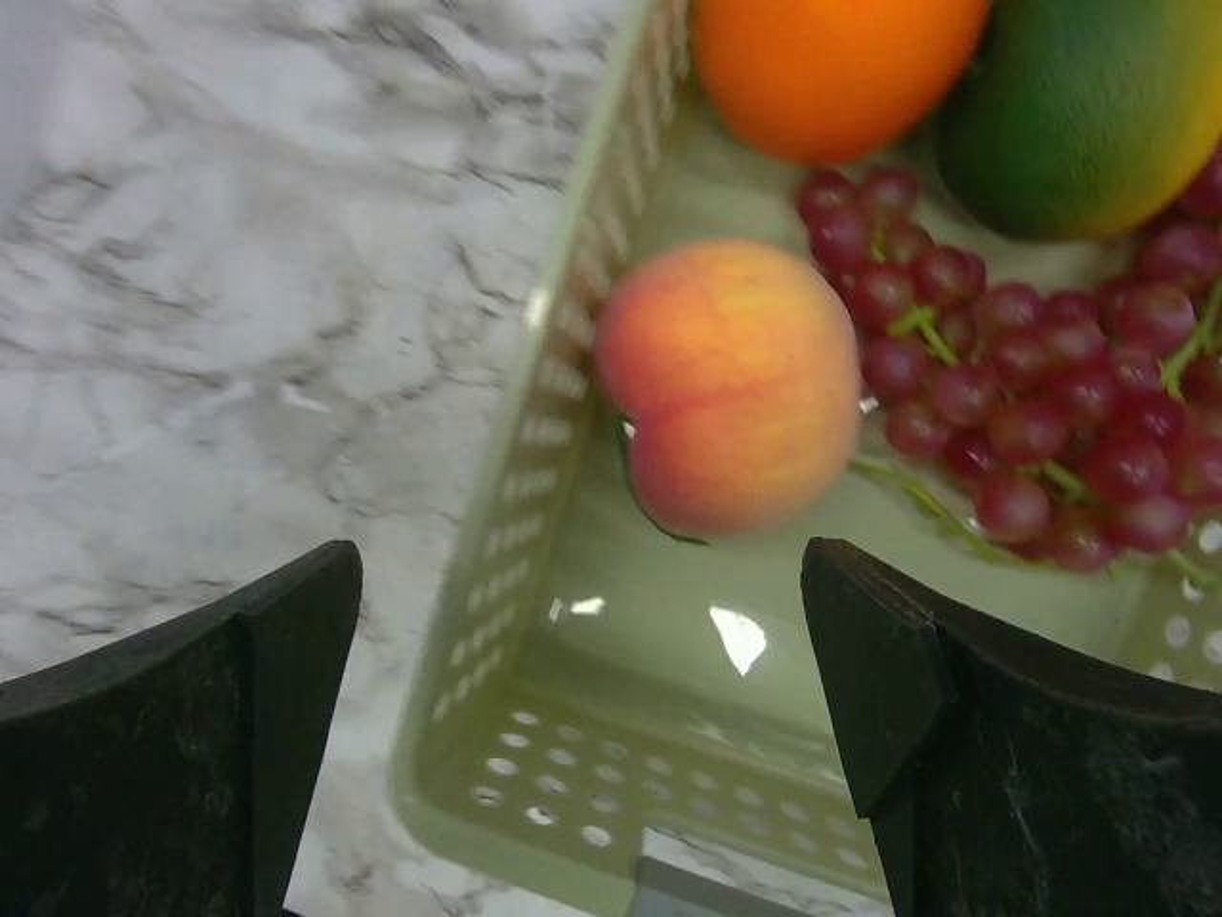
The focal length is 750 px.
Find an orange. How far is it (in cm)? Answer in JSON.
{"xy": [816, 81], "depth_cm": 18.4}
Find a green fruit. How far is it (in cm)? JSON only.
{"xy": [1083, 115], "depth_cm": 17.4}
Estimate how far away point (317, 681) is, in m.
0.126
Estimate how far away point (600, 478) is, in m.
0.253
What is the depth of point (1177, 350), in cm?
20.9
